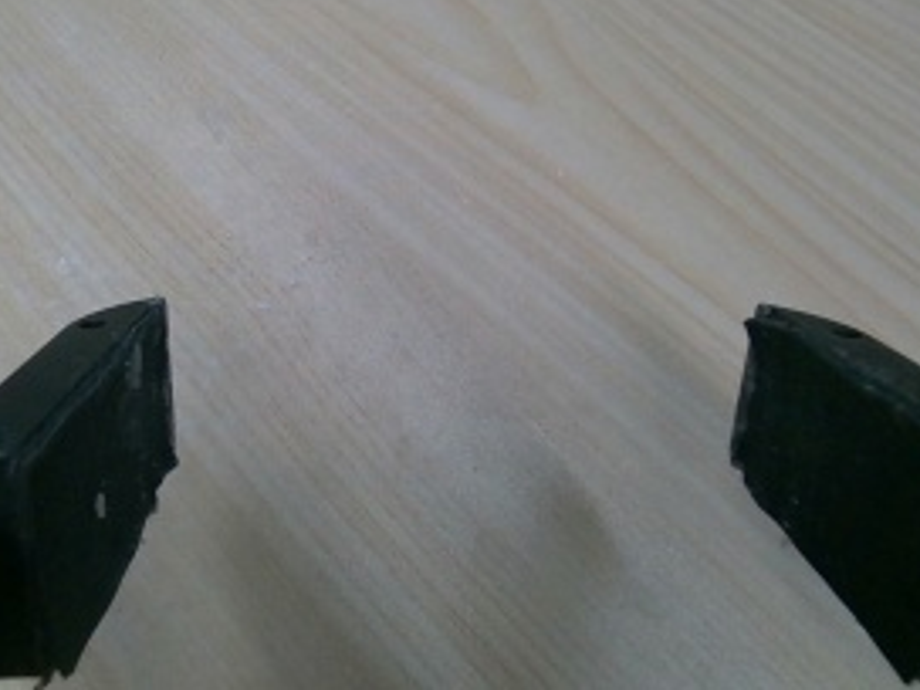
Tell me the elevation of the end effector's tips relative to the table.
2.0 cm
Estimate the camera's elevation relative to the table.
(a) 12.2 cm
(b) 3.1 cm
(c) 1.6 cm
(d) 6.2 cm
(a) 12.2 cm
